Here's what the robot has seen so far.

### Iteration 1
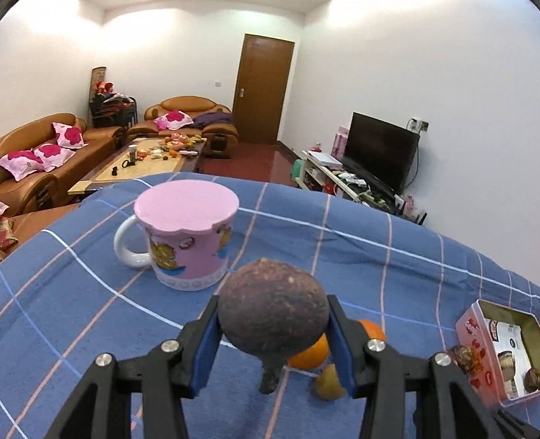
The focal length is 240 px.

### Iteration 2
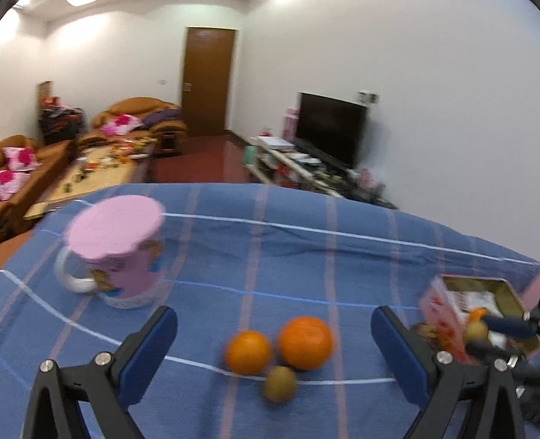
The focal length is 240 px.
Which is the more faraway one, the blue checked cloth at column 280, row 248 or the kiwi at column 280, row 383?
The blue checked cloth.
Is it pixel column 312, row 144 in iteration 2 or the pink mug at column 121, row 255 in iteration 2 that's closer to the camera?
The pink mug at column 121, row 255 in iteration 2.
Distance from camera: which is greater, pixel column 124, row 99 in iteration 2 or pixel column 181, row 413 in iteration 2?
Pixel column 124, row 99 in iteration 2.
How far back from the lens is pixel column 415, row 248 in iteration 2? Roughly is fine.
28 cm.
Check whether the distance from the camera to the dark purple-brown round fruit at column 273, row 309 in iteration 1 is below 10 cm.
Yes.
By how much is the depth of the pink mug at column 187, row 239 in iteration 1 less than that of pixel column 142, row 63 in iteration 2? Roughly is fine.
257 cm.
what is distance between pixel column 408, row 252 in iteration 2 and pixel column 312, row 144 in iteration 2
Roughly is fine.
171 cm.
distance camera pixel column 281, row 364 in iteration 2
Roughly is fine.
17 cm.
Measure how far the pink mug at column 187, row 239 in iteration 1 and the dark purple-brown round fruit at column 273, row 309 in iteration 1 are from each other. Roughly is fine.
12 cm.
